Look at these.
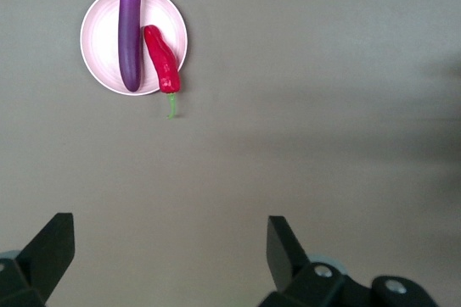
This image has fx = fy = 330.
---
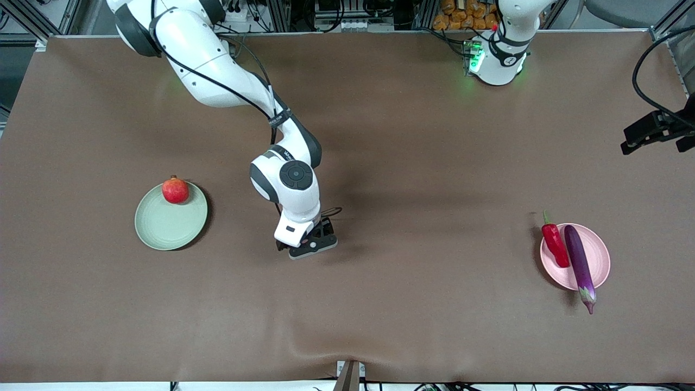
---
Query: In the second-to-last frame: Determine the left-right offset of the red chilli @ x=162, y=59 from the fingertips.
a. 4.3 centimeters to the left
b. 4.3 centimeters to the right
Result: a
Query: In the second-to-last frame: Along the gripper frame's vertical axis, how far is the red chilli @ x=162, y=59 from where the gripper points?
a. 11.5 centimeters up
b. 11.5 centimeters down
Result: a
